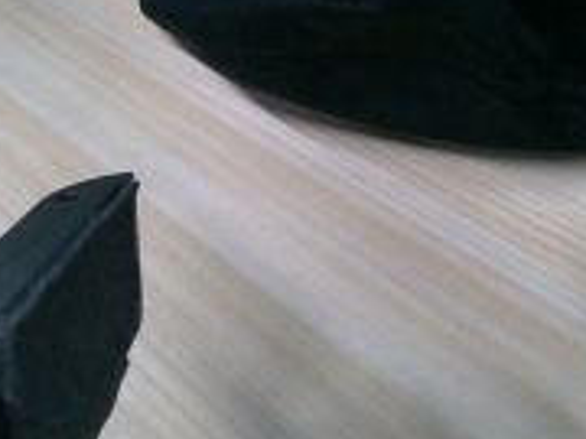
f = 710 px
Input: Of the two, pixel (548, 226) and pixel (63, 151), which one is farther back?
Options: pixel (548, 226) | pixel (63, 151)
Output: pixel (63, 151)
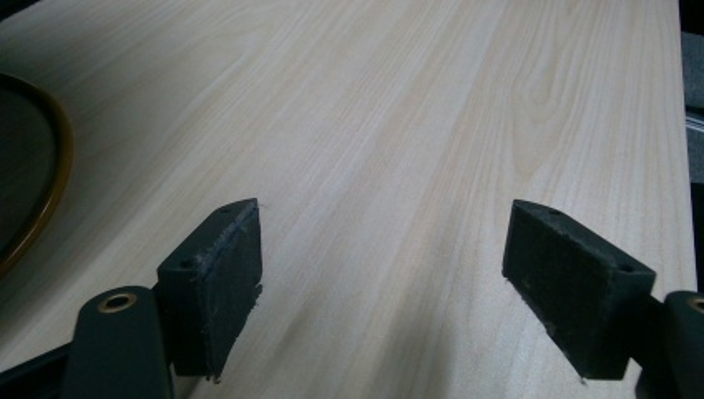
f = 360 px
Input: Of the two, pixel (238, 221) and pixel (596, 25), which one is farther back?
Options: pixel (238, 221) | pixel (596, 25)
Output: pixel (596, 25)
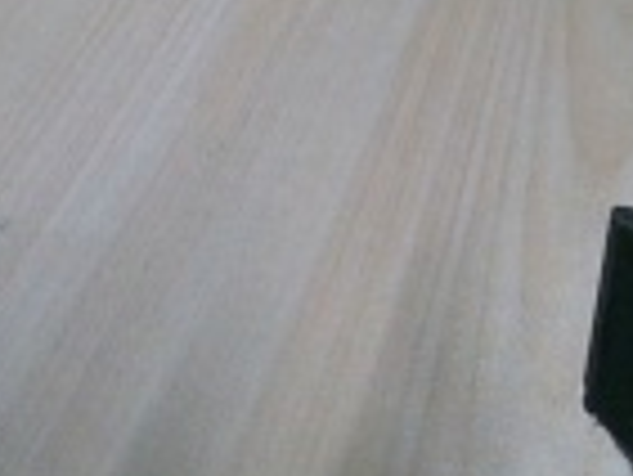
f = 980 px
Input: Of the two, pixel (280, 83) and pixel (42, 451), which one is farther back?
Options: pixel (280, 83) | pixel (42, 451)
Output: pixel (280, 83)
